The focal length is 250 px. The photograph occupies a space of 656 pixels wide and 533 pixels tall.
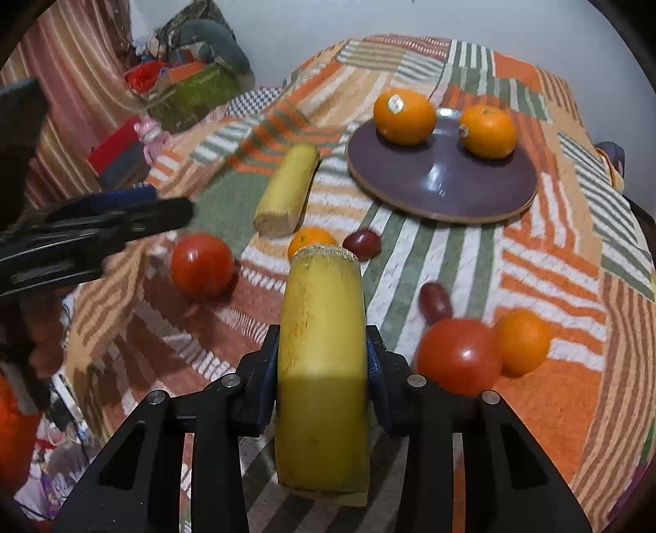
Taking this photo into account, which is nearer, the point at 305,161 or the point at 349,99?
the point at 305,161

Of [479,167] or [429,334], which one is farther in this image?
[479,167]

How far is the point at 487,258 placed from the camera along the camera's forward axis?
0.145 meters

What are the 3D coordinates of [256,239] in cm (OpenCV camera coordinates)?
(-5.3, -2.7, 20.6)

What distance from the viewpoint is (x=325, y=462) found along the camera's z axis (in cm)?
6.7

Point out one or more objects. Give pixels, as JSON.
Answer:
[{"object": "patchwork cloth", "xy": [545, 262]}]

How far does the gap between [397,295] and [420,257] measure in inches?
1.29

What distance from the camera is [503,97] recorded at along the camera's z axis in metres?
0.255

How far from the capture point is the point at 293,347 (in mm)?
94

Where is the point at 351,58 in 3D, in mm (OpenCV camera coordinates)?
(59, -402, 346)

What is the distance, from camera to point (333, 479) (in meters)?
0.064

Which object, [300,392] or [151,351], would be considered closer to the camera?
[300,392]

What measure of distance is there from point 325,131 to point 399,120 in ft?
0.381

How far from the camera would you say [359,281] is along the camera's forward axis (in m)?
0.117

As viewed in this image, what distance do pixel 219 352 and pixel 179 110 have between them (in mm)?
1490

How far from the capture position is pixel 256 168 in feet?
0.872

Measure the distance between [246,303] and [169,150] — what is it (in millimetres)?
311

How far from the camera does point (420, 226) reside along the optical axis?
17.6cm
